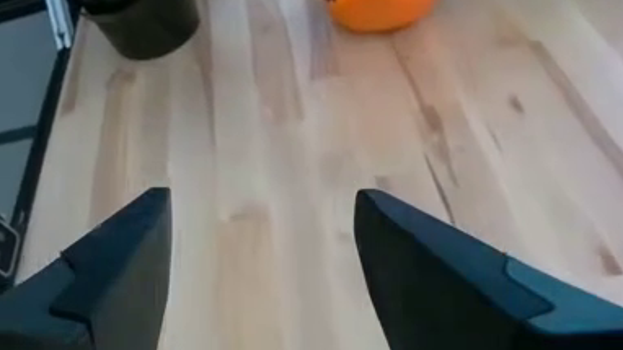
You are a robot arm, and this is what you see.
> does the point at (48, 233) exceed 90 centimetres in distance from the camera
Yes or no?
No
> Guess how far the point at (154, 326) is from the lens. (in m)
Looks like 0.090 metres.
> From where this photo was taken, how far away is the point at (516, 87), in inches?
Approximately 18.7 inches.
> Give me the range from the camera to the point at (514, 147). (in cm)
Its depth is about 43.9 centimetres.
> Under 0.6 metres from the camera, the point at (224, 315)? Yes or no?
Yes
